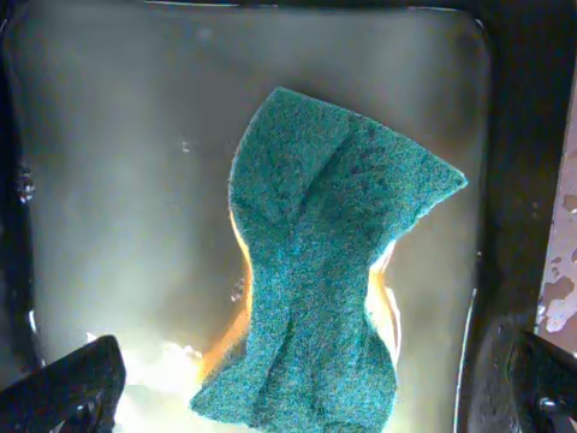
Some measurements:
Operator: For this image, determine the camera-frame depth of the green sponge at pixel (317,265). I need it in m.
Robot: 0.128 meters.
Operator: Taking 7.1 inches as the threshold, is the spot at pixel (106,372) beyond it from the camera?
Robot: No.
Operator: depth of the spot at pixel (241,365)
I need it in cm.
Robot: 13.4 centimeters.
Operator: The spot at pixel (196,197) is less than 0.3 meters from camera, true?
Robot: Yes.
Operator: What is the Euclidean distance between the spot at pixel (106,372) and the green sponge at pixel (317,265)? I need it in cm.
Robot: 6.6 centimeters.
